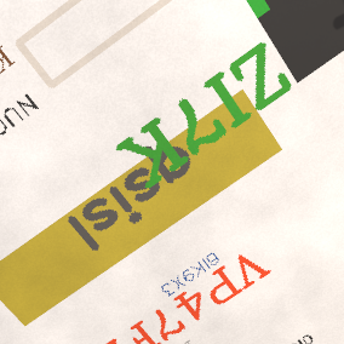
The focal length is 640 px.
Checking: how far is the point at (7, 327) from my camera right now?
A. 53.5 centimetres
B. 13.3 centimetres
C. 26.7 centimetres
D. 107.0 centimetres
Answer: C.
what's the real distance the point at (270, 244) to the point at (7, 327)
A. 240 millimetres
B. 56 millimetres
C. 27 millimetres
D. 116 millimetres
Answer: D.
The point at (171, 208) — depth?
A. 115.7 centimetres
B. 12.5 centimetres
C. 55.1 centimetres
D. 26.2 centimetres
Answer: D.
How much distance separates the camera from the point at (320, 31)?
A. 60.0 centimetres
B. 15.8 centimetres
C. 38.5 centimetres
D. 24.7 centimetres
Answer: D.
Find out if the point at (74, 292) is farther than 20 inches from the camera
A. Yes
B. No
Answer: B.
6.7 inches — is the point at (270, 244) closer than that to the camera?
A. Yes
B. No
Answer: B.
